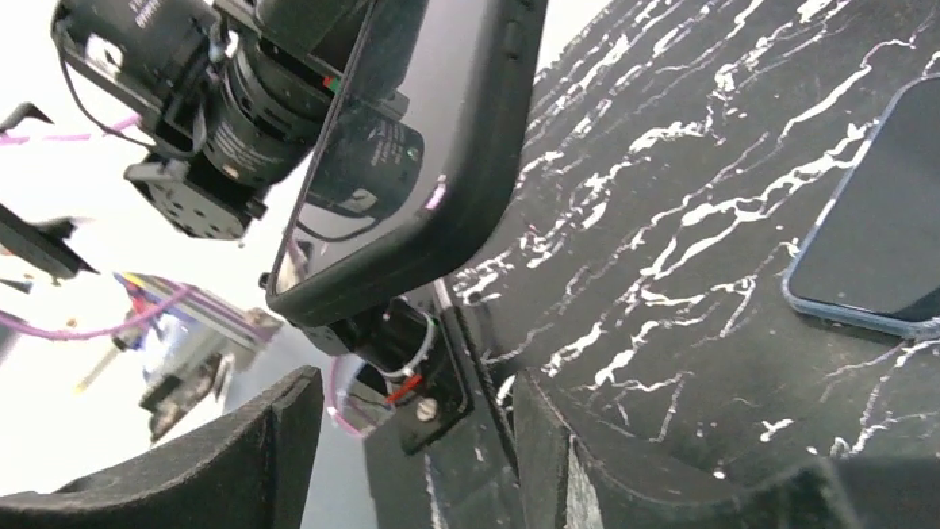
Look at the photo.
How much more forward travel do the fingers need to be level with the phone seen at [891, 268]?
=> 10.4 cm ahead.
Check: the phone seen at [891, 268] lies to the left of the end effector?
=> No
